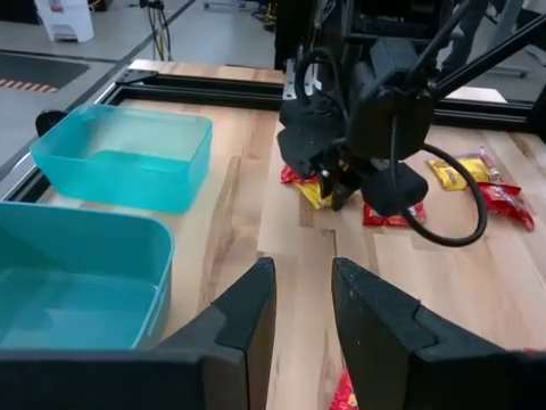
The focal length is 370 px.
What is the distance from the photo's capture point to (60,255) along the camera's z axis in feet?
1.131

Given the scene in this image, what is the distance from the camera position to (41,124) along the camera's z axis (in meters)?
0.525

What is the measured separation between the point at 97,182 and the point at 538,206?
55.8 cm

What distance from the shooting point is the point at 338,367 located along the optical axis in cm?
30.8

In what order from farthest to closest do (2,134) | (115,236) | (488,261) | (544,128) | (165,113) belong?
(2,134), (544,128), (165,113), (488,261), (115,236)

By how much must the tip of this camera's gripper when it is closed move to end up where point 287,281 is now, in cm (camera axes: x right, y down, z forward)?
(0.5, 5.7, 26.2)

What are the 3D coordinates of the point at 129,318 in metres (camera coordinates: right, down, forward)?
(-0.129, 0.101, 0.327)

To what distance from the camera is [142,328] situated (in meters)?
0.238

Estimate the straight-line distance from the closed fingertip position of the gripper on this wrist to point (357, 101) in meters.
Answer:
0.185

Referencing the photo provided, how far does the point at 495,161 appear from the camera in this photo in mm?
561

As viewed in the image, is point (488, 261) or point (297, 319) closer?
point (297, 319)

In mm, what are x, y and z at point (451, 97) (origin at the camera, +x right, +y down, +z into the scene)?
(337, -204, 697)

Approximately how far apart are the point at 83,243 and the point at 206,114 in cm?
34.4

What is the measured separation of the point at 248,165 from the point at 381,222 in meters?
0.196

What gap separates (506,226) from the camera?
452 millimetres

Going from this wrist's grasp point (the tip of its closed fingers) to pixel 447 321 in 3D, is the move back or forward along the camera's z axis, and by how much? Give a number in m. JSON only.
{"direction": "back", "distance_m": 0.042}

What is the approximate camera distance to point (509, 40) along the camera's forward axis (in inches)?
21.53

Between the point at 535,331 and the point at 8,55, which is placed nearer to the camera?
the point at 535,331

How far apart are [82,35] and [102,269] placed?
11.783ft

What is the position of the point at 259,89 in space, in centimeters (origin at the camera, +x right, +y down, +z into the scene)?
(-2.4, -20.8, 66.6)

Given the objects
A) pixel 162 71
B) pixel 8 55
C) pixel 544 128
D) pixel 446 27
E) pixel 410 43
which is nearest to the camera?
pixel 446 27

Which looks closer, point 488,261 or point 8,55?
point 488,261

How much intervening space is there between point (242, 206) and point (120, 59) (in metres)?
3.026

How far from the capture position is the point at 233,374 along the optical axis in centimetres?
4.9

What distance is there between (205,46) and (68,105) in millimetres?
1276

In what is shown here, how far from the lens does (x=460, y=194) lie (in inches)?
19.48

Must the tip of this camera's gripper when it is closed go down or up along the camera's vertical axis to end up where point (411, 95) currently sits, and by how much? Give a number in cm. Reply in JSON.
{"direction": "up", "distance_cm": 9.5}
